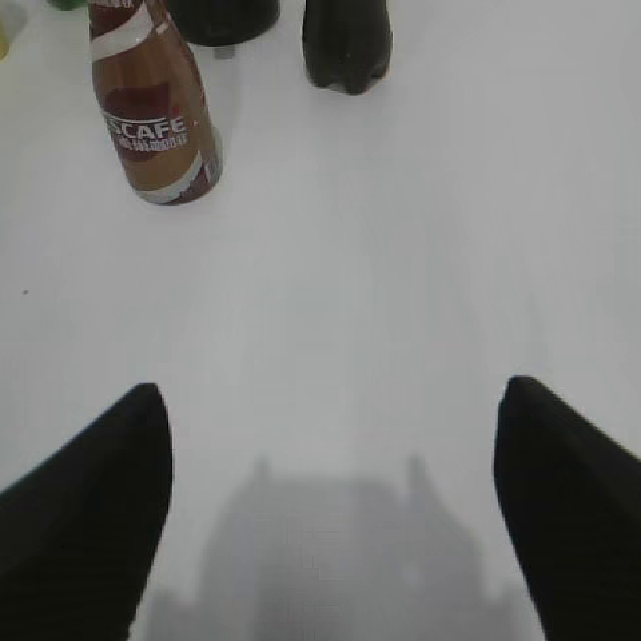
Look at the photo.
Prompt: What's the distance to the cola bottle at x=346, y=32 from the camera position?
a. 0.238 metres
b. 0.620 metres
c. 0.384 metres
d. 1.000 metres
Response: c

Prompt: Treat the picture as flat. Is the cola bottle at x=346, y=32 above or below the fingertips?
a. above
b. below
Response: a

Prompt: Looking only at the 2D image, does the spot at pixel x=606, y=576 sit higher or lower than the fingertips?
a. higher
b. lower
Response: b

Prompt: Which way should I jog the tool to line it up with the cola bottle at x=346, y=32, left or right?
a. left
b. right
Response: b

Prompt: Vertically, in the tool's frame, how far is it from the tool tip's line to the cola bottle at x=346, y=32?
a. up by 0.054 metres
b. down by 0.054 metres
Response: a

